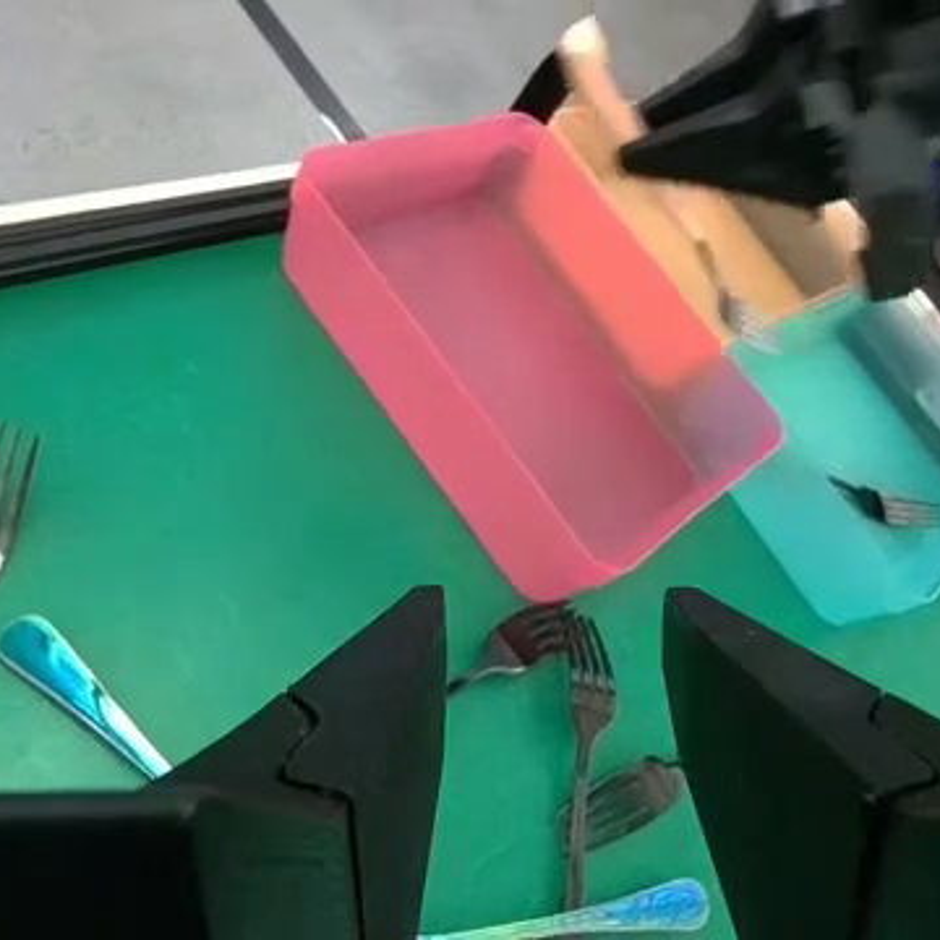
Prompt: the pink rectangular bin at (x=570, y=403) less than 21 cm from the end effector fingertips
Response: nope

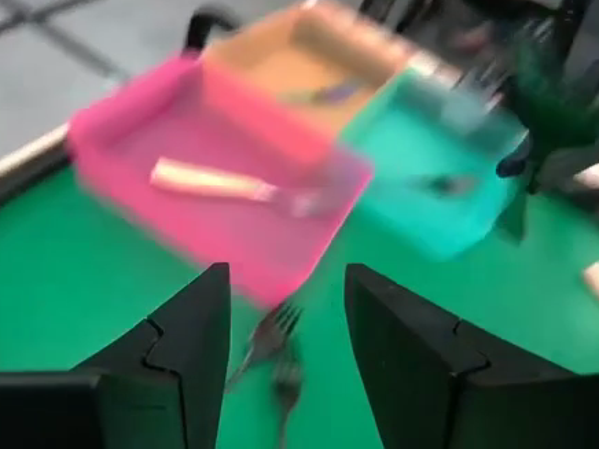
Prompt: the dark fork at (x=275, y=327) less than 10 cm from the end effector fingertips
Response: nope

